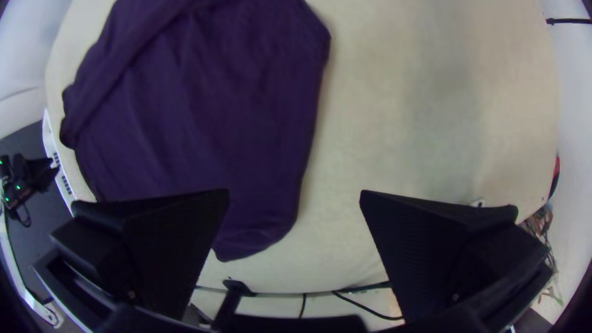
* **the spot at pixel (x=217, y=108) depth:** 20 centimetres
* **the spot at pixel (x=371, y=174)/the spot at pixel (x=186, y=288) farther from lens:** The spot at pixel (x=371, y=174)
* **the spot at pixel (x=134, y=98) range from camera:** 21 centimetres
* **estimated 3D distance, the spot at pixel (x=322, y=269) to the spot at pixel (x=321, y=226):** 8 centimetres
